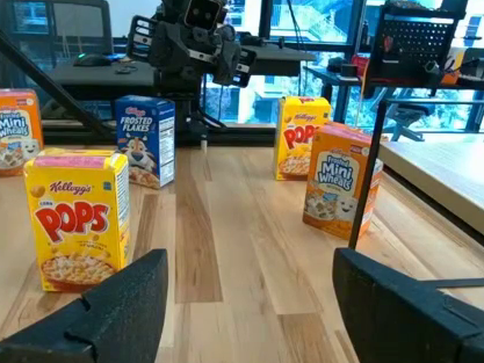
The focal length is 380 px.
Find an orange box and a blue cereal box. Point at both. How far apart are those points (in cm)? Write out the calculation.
Orange box: pixel (9, 106), depth ≈ 53.3 cm
Blue cereal box: pixel (146, 115), depth ≈ 51.3 cm
Gap in the image plane ≈ 20.1 cm
Depth gap = 53.3 − 51.3 = 2.0 cm
Distance = √(gap in the image plane² + depth gap²) = √(20.1² + 2.0²) = 20.2 cm
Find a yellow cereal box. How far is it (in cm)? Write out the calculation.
Pixel: (303, 110)
Opposite edges: (296, 179), (306, 97)
Size in the image = √((306 − 296)² + (179 − 97)²) = 83 px
True size ≈ 12.9 cm
Distance from the camera = focal length × true size / size in the image = 380 × 12.9 / 83 = 59.1 cm
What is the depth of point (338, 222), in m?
0.446
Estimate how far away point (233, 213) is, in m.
0.495
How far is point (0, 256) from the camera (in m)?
0.387
